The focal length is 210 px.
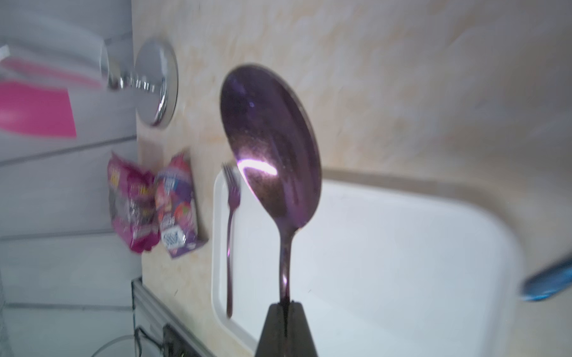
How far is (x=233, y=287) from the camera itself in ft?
1.02

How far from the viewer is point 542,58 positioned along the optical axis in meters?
0.12

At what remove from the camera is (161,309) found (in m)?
0.47

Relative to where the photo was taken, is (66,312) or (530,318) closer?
(530,318)

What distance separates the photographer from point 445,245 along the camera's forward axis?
148 mm

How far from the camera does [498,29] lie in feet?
0.42

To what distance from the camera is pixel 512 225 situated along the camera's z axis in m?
0.13

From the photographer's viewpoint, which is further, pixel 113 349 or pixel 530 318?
pixel 113 349

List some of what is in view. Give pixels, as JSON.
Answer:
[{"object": "purple metal spoon", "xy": [278, 182]}]

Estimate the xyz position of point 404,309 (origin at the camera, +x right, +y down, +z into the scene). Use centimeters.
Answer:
(9.5, 9.8, 16.7)

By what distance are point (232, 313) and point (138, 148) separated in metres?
0.42

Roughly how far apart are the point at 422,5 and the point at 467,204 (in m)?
0.14

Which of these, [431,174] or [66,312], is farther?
[66,312]

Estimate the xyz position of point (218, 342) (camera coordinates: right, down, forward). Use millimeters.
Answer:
(-109, 251, 348)

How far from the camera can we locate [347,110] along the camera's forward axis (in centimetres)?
19.2

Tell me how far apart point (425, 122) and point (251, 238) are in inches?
8.81

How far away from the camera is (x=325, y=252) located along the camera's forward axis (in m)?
0.21

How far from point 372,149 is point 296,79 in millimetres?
107
